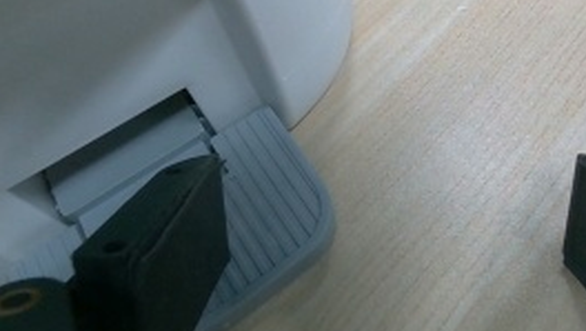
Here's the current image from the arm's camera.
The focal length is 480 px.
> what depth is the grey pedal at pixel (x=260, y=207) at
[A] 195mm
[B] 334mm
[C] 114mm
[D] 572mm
C
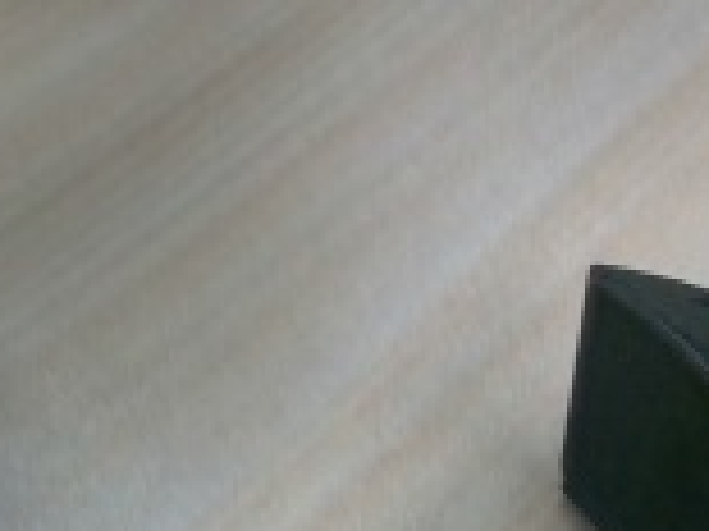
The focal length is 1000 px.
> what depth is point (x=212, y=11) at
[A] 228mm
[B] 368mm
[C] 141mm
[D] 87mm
C
